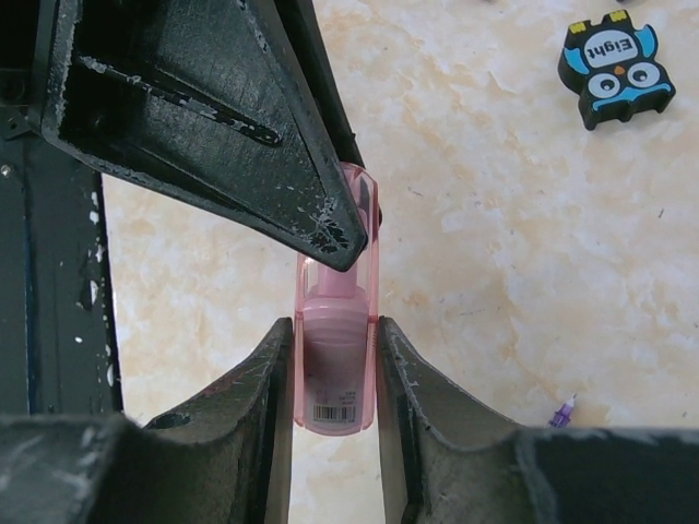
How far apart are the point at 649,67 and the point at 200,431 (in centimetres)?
32.9

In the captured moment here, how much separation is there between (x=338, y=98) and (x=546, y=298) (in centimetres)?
19.8

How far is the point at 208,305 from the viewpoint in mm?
323

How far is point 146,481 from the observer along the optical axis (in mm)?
39

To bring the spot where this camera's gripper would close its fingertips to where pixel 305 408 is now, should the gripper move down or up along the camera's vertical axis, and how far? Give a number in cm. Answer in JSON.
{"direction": "down", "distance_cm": 2.2}

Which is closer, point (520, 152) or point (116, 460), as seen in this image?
point (116, 460)

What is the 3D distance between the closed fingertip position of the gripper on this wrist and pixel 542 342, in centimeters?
16.7

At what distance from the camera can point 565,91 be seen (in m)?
0.31

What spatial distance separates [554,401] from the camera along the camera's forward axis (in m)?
0.26

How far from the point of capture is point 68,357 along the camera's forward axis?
1.092 ft

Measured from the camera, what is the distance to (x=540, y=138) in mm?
305

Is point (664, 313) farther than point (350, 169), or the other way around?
point (664, 313)

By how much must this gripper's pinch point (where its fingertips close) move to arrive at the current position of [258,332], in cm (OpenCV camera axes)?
(-5.6, 2.5, 16.0)

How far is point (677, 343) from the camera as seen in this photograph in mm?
252

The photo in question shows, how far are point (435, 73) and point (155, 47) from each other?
0.851 feet

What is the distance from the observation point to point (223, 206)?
0.405 ft

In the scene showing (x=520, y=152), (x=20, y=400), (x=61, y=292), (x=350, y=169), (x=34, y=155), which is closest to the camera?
(x=350, y=169)

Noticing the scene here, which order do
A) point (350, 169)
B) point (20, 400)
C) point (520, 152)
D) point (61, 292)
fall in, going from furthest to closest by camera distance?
point (61, 292), point (20, 400), point (520, 152), point (350, 169)

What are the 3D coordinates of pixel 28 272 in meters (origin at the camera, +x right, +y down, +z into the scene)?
(-0.245, 0.008, 0.359)

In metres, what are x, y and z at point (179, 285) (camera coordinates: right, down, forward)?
(-0.119, 0.017, 0.332)

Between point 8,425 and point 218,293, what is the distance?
0.30m

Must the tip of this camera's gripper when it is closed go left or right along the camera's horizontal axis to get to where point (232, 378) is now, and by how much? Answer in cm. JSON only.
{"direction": "left", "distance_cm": 2.1}

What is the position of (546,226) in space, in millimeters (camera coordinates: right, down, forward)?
(120, -22, 287)

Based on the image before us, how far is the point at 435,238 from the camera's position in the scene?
11.83 inches

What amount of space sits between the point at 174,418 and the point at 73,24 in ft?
0.29

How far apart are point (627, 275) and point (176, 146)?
0.25 metres
